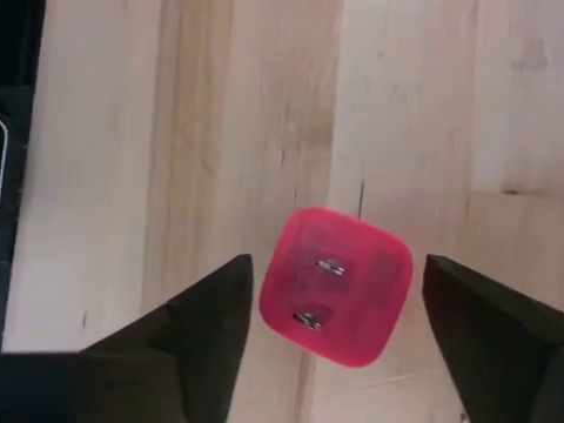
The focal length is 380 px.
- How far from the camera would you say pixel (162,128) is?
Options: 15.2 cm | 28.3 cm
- 15.2 cm
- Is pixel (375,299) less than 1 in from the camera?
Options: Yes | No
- No
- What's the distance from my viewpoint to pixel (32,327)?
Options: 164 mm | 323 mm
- 164 mm
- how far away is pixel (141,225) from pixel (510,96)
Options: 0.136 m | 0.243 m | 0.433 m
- 0.136 m
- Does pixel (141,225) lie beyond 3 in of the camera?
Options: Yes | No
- Yes
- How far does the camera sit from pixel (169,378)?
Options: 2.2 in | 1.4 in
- 2.2 in
